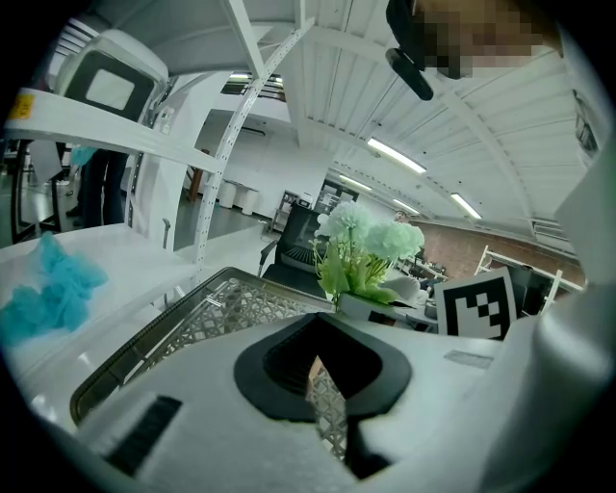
Is the surface at 280,136 nearer to the point the photo was taken from than the surface at 393,187? Return a boolean.
Answer: True
Depth reading at the surface at 420,142?
Answer: About 1.79m.
How far back from the surface at 221,161 is the surface at 310,187 along the optical axis?
Answer: About 3.28m.
At what distance from the camera does the surface at 287,158 appear?
Answer: About 3.45m.
What depth does the camera see the surface at 347,170 at?
Answer: About 4.05m.
Straight-line distance, the surface at 221,161 to the surface at 393,187?
Answer: About 4.94m.
